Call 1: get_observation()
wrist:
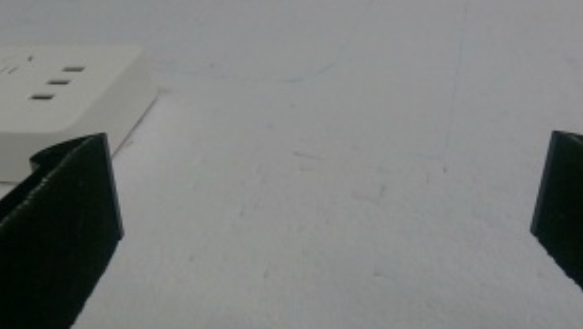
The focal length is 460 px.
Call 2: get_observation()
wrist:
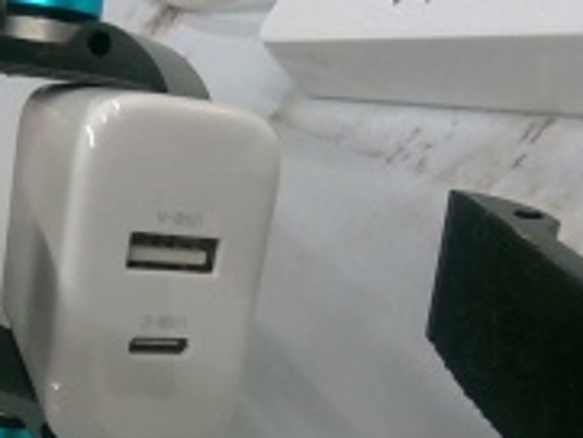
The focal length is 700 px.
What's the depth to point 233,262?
9.2 cm
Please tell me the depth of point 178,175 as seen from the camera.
8.6 cm
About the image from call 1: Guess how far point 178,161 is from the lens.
21.6 cm
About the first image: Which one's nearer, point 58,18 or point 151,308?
Point 151,308
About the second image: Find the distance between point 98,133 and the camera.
8.2 cm
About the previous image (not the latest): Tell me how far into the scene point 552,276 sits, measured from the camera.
15.1 cm
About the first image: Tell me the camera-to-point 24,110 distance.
20.4 cm
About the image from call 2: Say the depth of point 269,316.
21.4 cm
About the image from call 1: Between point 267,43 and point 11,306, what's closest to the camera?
Point 11,306
